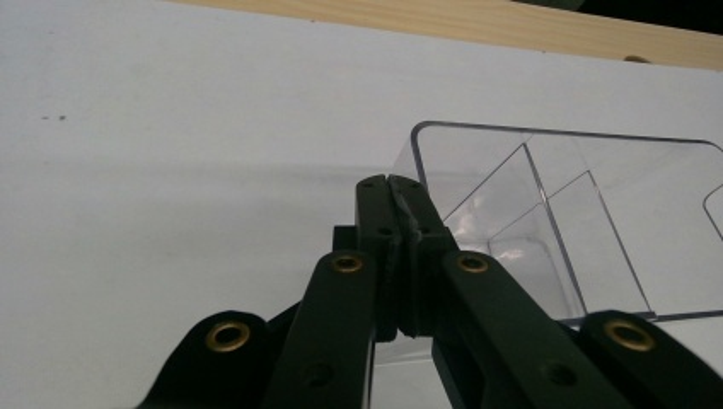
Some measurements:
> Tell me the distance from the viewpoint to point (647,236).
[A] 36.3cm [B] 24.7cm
B
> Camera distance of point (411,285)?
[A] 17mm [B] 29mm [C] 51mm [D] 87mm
D
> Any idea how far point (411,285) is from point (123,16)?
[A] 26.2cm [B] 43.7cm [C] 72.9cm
A
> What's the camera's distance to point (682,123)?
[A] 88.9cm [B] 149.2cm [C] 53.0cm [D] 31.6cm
D
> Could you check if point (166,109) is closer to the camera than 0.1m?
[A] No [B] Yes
A
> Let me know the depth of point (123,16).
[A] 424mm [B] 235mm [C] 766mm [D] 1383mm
B
